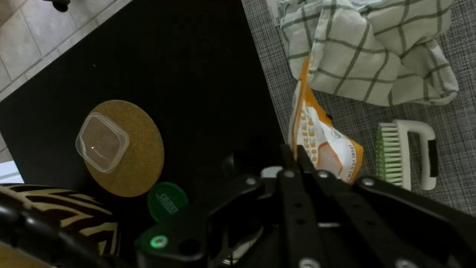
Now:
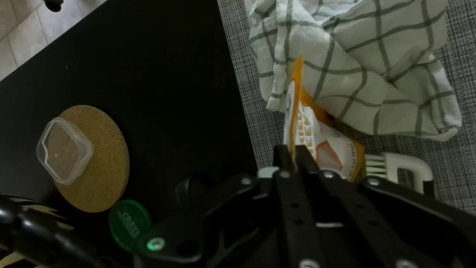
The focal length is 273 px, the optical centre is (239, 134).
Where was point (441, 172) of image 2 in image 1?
[441, 132]
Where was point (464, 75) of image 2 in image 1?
[457, 52]
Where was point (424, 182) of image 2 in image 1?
[428, 141]
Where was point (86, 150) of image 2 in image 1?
[124, 140]
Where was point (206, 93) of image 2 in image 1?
[234, 81]
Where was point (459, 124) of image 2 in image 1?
[456, 89]
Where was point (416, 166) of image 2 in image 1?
[421, 129]
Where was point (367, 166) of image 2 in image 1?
[383, 132]
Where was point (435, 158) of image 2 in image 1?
[436, 121]
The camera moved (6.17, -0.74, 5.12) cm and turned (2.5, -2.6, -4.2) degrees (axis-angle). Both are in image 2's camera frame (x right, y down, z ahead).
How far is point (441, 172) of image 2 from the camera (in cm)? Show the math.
Same point in image 1: (441, 132)
Lens distortion: small
With the camera's turn undone = (441, 132) rotated by (-2.5, 2.6, 4.2) degrees = (460, 160)
Shift in x = 460 - 441 = 19 px
Pixels from centre = 460 - 239 = 221 px
Depth = (focal length * move right - pixels from centre * move ahead) / shift = (273 * 6.17 - 221 * 5.12) / 19 = (1684.41 - 1131.52) / 19 = 552.89 / 19 = 29.1 cm
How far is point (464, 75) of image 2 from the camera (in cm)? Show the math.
Same point in image 1: (457, 52)
Lens distortion: small
With the camera's turn undone = (457, 52) rotated by (-2.5, 2.6, 4.2) degrees = (481, 79)
Shift in x = 481 - 464 = 17 px
Pixels from centre = 481 - 239 = 242 px
Depth = (focal length * move right - pixels from centre * move ahead) / shift = (273 * 6.17 - 242 * 5.12) / 17 = (1684.41 - 1239.04) / 17 = 445.37 / 17 = 26.2 cm
